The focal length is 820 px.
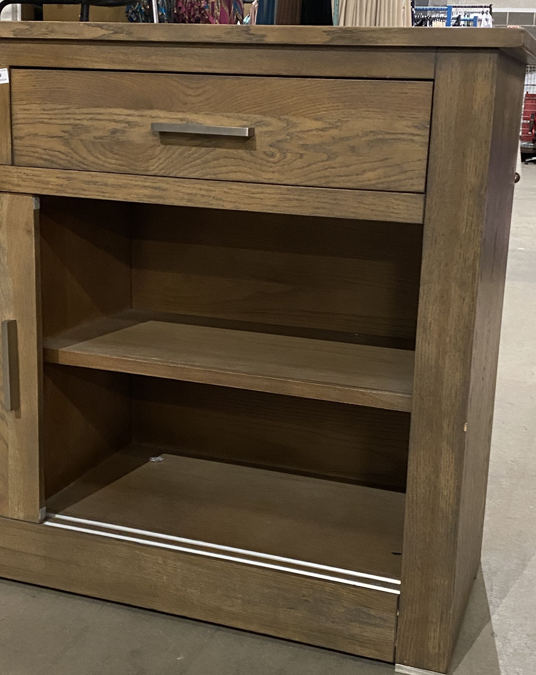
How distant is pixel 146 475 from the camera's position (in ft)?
5.26

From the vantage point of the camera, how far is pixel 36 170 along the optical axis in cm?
124

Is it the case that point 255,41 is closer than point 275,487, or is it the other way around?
point 255,41

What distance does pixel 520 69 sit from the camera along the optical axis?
1.24 metres

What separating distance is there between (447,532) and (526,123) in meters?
9.82

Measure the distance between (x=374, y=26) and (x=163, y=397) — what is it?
934mm

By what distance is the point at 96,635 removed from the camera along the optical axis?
4.21ft

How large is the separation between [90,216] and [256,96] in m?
0.51

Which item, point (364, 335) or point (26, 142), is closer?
point (26, 142)

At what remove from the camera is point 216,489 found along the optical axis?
5.10 ft

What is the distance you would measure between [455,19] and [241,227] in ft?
8.40

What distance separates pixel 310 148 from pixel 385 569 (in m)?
0.64

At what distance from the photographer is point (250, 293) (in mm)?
1611

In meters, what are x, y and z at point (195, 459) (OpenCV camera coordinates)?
(-0.15, 0.25, 1.71)

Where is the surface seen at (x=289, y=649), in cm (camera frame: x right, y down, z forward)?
(3, 48, 126)

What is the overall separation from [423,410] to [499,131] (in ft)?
1.28

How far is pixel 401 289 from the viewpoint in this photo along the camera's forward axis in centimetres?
151

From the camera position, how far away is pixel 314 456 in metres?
1.65

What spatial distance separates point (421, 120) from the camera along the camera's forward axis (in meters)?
1.04

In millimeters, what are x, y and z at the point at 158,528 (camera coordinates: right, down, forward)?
(-184, 320, 1373)

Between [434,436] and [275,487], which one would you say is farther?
[275,487]
